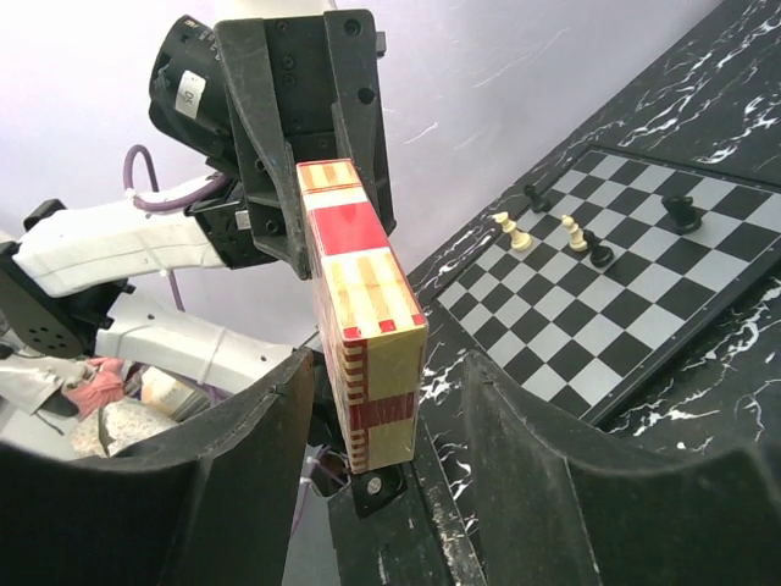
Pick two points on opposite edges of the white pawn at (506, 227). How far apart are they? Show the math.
True span ≈ 5.9 cm
Edge pixels: (494, 215), (527, 248)
Apparent span = sqrt((527 - 494)^2 + (248 - 215)^2) = 47 px
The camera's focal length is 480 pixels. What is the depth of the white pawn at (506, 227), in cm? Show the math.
Depth = focal length * true span / apparent span = 480 * 5.9 / 47 = 60.3 cm
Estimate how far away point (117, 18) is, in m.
0.56
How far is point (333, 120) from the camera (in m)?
0.21
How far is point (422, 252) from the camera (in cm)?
83.4
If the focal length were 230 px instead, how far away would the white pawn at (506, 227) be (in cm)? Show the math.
Depth = focal length * true span / apparent span = 230 * 5.9 / 47 = 28.9 cm
